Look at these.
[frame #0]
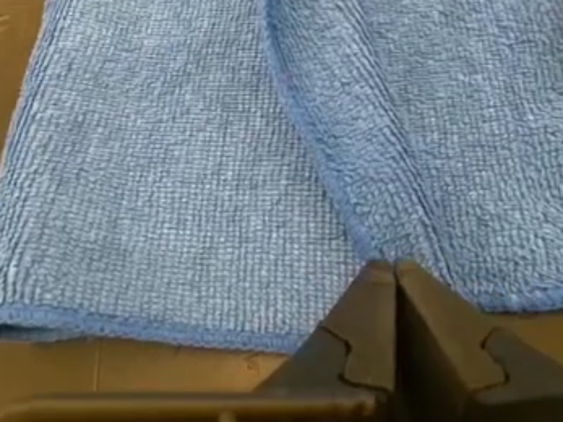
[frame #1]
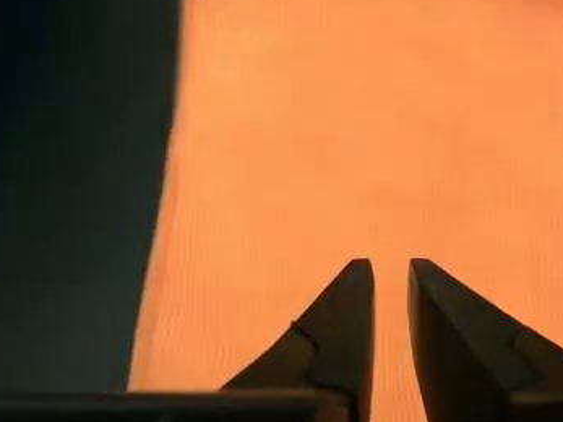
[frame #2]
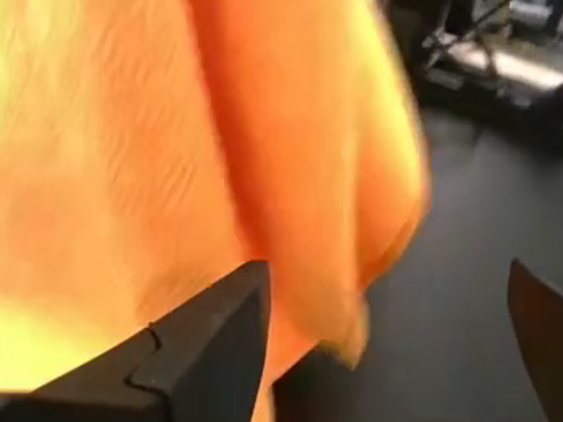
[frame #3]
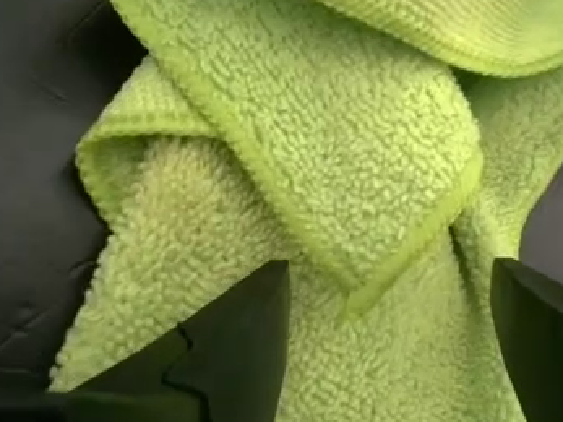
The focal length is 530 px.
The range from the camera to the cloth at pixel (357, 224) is 10.6 centimeters.
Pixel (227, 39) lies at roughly 10.2 centimeters from the camera.
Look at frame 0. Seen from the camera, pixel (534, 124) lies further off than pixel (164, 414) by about 8.9 centimeters.
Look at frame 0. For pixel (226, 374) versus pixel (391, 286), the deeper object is pixel (226, 374).
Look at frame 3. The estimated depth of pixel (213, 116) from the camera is 10.1 centimeters.
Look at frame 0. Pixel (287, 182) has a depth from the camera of 13.1 centimeters.
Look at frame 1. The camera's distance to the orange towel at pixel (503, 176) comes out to 18.8 centimeters.
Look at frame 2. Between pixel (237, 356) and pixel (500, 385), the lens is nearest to pixel (237, 356).
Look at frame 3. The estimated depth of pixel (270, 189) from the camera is 10.4 centimeters.
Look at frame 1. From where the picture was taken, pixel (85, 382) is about 17.5 centimeters away.
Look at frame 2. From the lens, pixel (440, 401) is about 21.9 centimeters away.
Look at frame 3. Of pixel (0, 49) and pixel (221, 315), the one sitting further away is pixel (0, 49).
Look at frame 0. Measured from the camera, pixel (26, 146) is 14.0 centimeters away.
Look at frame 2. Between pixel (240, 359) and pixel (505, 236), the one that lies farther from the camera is pixel (505, 236).
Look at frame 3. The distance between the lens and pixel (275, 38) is 10.3 centimeters.
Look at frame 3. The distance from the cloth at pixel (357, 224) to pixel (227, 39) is 4.4 centimeters.
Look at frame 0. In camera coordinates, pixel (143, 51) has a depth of 15.1 centimeters.
